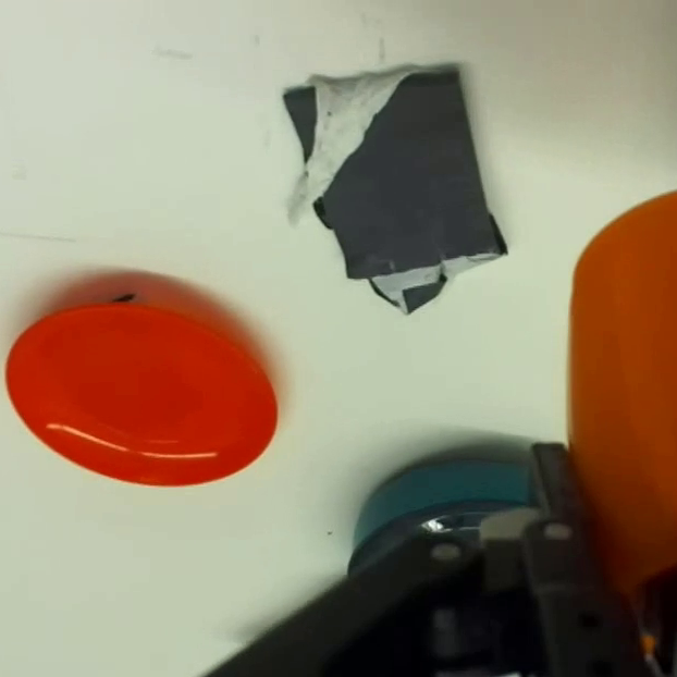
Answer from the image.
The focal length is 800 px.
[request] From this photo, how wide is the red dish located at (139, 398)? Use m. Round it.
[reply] It's about 0.10 meters across.
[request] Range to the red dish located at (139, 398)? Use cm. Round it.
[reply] Roughly 30 centimeters.
